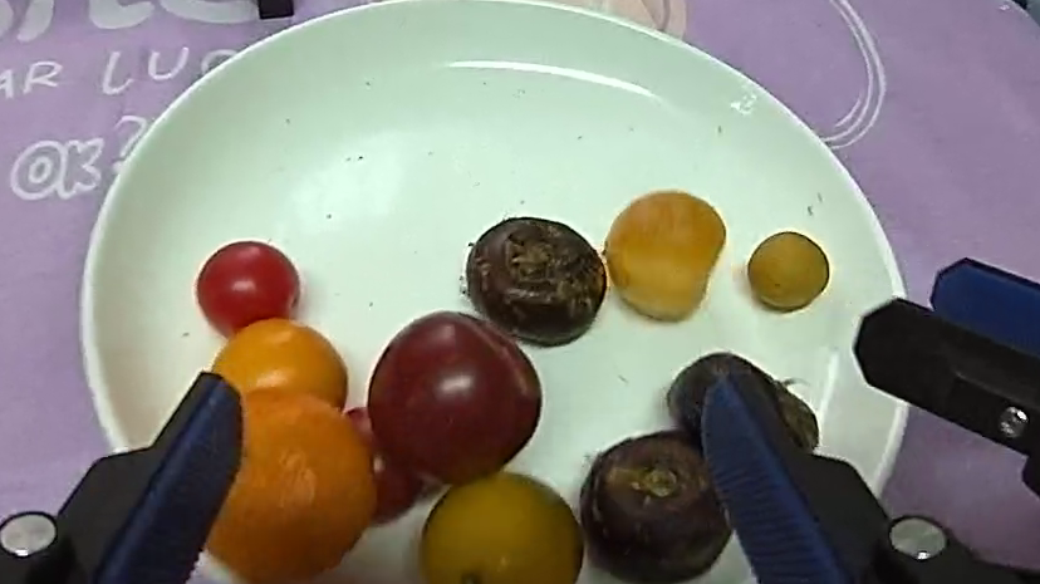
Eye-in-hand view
Question: width of the dark red plum more than 6 cm?
Answer: no

Question: If the wide white plate near (471, 112) stays put, does the yellow fruit near (503, 551) need a nudge closer to the camera or farther from the camera to meet it?
Answer: farther

Question: To get the cherry tomato near (248, 284) over to the yellow fruit near (503, 551), would it have to go right or left in the image?
Answer: right

Question: Which side of the image would the cherry tomato near (248, 284) move toward on its way to the wide white plate near (471, 112), the left or the right?
Answer: right

